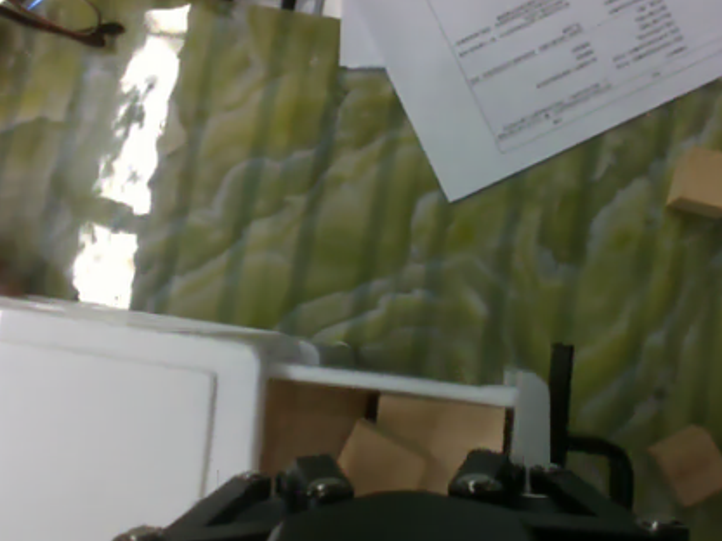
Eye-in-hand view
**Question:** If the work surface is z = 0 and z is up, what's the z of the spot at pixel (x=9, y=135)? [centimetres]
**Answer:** It's 0.0 cm up.

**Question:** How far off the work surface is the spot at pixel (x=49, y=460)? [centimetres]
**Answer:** It's 19.8 cm up.

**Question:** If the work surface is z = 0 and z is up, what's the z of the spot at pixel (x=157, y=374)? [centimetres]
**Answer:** Its height is 20.6 cm.

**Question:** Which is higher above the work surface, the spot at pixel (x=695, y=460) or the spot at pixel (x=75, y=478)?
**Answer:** The spot at pixel (x=75, y=478) is higher.

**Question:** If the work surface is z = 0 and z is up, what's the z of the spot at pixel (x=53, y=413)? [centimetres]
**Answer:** Its height is 20.0 cm.

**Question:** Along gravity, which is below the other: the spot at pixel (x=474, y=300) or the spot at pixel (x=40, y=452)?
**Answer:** The spot at pixel (x=474, y=300) is lower.

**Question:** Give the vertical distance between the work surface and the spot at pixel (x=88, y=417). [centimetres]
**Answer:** It's 20.2 cm up.

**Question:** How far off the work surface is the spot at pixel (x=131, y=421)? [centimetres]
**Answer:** It's 20.3 cm up.

